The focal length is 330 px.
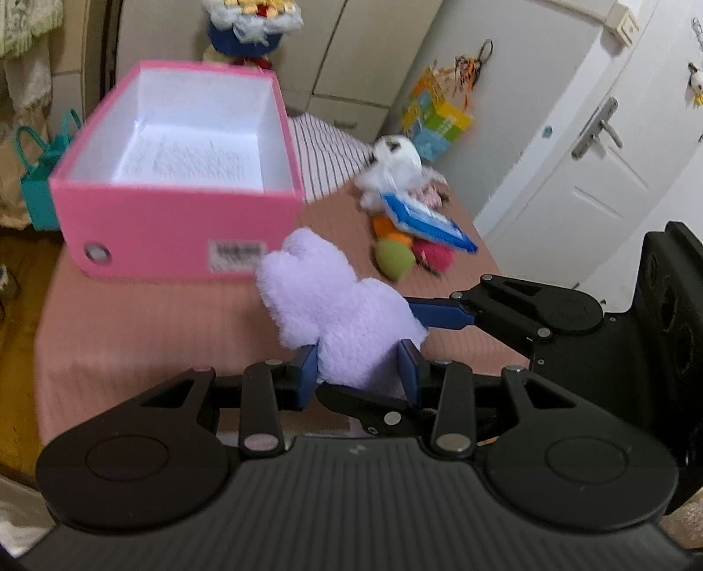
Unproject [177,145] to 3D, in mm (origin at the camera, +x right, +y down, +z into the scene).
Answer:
(-241, -170, 378)

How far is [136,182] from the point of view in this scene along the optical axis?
31.4cm

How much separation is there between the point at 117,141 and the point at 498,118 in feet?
2.792

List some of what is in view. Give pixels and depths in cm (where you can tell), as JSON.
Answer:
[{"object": "table", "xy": [132, 325], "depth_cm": 22.5}, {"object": "lilac plush toy", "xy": [334, 308], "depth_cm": 14.9}, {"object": "open pink box", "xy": [176, 220], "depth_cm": 21.2}, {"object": "teal bag", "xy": [38, 176]}, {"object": "blue wipes pack", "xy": [426, 222], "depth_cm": 36.6}, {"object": "white door", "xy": [585, 176], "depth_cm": 78.8}]

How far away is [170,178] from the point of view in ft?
1.105

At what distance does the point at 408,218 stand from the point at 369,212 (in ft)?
0.298

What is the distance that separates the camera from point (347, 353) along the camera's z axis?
5.53 inches

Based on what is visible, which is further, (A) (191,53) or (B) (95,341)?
(A) (191,53)

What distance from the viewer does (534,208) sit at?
33.98 inches

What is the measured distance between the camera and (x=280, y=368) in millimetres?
104

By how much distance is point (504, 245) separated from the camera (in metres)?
0.983

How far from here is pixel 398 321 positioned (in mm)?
160

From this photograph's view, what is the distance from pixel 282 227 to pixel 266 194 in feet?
0.120

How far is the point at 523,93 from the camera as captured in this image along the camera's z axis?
2.201 feet

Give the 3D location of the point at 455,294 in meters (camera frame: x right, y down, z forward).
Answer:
(0.067, 0.016, 0.210)

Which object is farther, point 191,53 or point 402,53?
point 402,53

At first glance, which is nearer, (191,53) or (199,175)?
(199,175)

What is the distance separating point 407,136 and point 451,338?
75.5 centimetres
